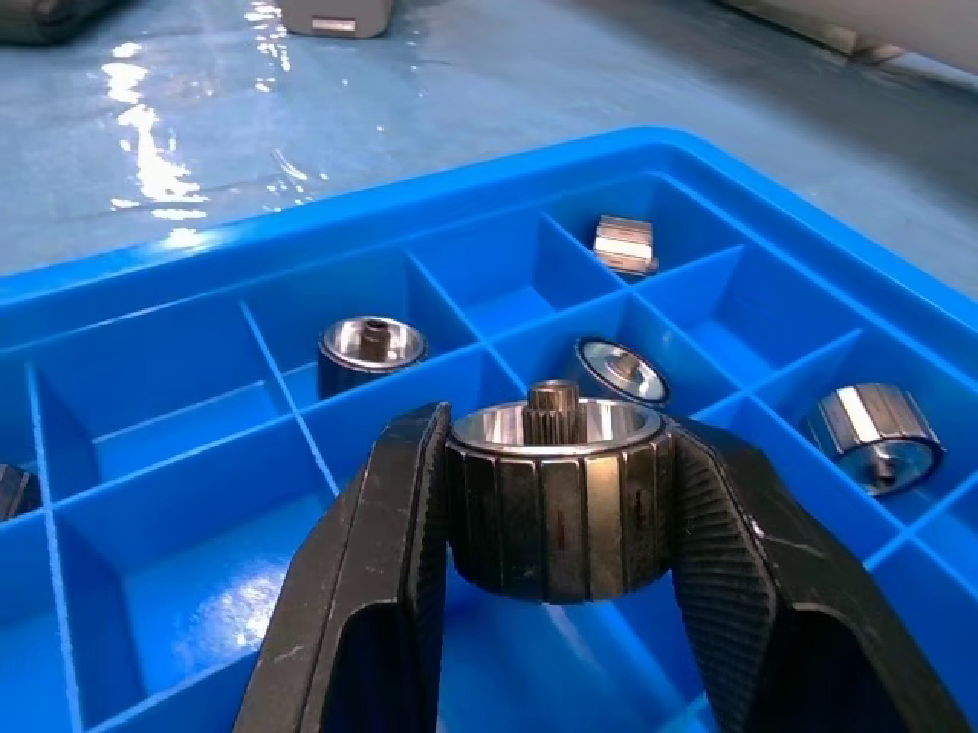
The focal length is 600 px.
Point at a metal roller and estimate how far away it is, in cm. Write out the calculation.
Position in the image: (871, 428)
Endpoints: (833, 391), (923, 480)
Size in pixels = sqrt((923 - 833)^2 + (480 - 391)^2) = 127 px
Actual size ≈ 3.6 cm
Depth = focal length * actual size / size in pixels = 600 * 3.6 / 127 = 17.0 cm
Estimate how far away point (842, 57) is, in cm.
50.9
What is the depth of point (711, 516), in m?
0.073
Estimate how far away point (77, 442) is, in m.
0.164
